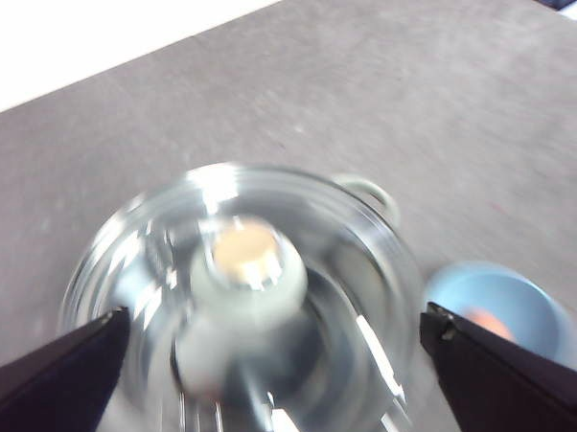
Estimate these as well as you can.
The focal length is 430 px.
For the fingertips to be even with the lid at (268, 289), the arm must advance 4.6in.
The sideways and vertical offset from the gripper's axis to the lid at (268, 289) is 0.2in left and 2.1in down.
